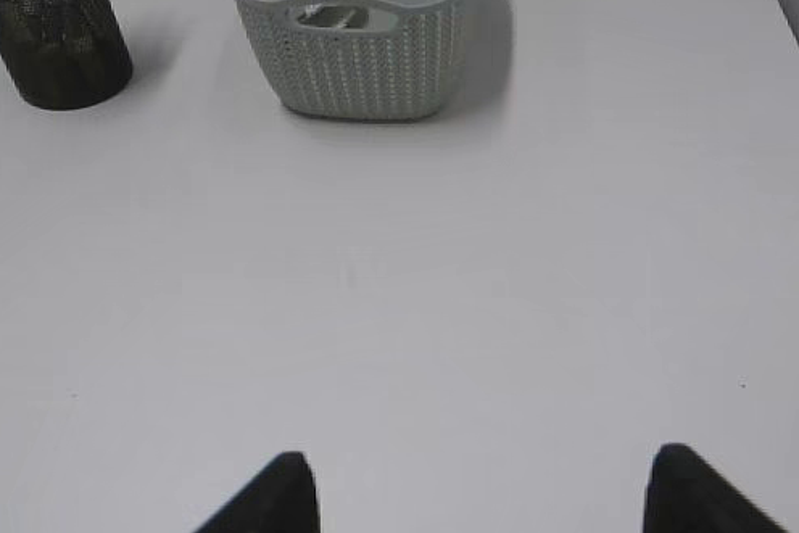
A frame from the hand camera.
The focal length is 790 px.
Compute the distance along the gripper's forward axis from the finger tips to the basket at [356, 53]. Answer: 0.411 m
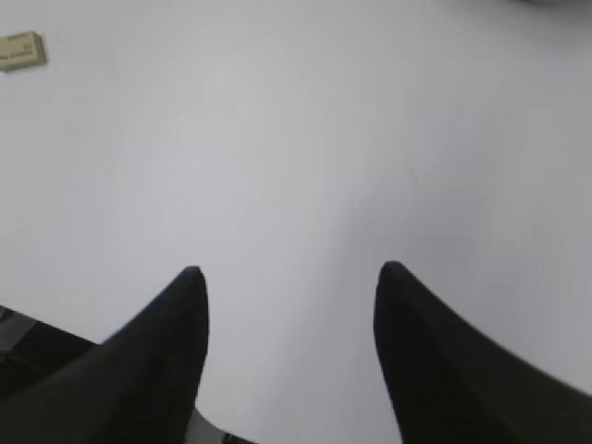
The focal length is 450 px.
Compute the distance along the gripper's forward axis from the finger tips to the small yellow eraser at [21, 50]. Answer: 0.238 m
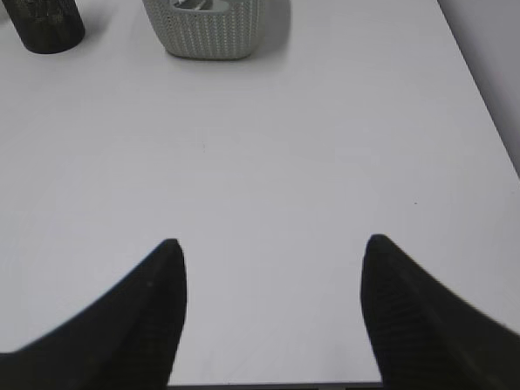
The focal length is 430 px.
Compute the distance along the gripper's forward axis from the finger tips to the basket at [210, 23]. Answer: 0.410 m
